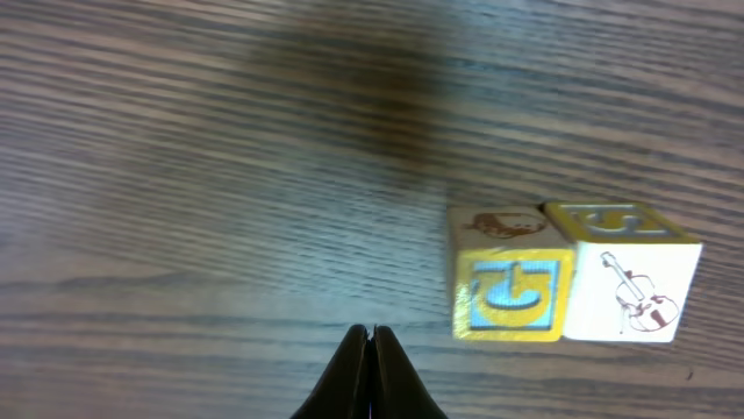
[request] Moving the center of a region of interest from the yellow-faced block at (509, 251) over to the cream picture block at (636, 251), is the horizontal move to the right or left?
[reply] Right
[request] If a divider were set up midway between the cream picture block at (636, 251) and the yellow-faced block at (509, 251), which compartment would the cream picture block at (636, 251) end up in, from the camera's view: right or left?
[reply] Right
